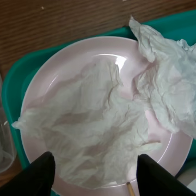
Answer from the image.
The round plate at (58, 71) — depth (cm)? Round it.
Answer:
About 19 cm
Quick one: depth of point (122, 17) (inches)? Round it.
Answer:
About 8 in
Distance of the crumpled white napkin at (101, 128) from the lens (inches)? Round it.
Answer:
About 8 in
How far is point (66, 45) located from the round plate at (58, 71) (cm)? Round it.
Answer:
About 3 cm
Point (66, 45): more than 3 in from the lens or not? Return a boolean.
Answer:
True
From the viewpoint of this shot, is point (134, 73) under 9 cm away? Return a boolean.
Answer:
False
